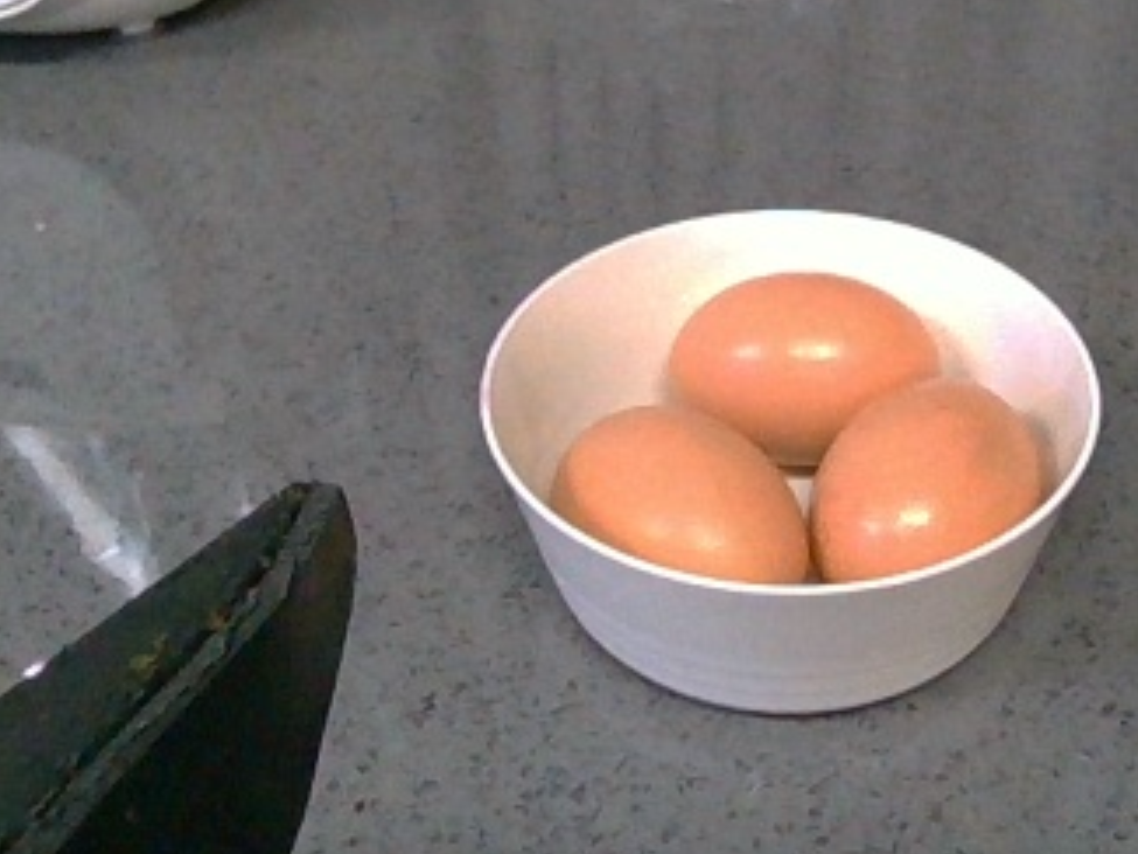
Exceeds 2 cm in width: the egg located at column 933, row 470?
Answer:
yes
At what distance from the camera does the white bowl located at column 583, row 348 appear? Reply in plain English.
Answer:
Along the camera's viewing axis, the white bowl located at column 583, row 348 is 29.7 cm out.
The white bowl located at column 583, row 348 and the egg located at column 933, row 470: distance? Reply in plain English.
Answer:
Measured in 3D, the distance from the white bowl located at column 583, row 348 to the egg located at column 933, row 470 is 8.5 cm.
